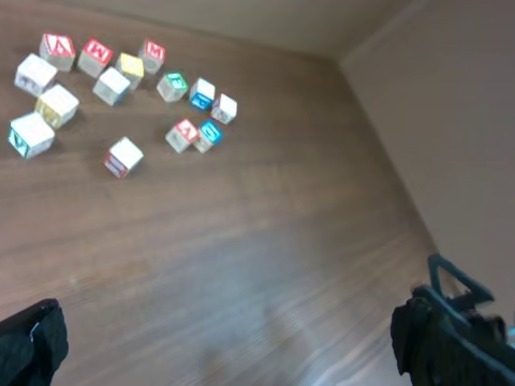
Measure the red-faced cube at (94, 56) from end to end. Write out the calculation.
Physical span ~ 4.2 cm
Opposite edges: (85, 73), (102, 45)
Span in pixels = sqrt((102 - 85)**2 + (73 - 45)**2) = 33 px
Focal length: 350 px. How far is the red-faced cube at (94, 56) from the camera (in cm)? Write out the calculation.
Depth = focal length * physical span / span in pixels = 350 * 4.2 / 33 = 44.5 cm
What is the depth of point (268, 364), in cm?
43.8
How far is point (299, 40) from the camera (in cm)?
83.4
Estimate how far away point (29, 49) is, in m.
0.427
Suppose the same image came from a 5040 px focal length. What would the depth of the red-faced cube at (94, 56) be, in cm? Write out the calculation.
Depth = focal length * physical span / span in pixels = 5040 * 4.2 / 33 = 641.5 cm
